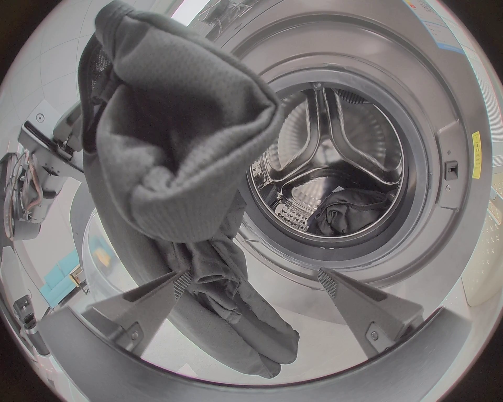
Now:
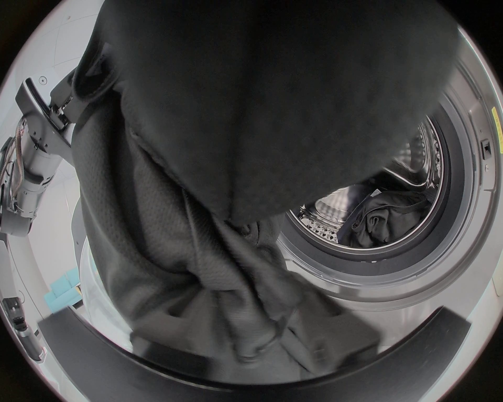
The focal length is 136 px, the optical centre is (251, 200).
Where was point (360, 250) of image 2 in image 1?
[319, 238]
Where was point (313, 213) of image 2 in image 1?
[289, 200]
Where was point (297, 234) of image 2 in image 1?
[266, 221]
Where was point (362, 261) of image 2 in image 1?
[321, 247]
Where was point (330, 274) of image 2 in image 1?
[289, 255]
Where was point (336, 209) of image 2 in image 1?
[311, 197]
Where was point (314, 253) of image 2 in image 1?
[278, 237]
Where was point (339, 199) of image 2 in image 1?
[316, 187]
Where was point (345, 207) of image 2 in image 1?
[320, 195]
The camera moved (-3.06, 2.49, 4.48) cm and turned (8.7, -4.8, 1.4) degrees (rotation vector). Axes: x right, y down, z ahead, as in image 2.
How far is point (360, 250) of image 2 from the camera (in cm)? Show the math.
Match in image 1: (319, 238)
Lens distortion: too large to triangulate
Estimated depth ~ 21.7 cm
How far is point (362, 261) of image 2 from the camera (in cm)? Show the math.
Match in image 1: (321, 247)
Lens distortion: too large to triangulate
Estimated depth ~ 20.2 cm
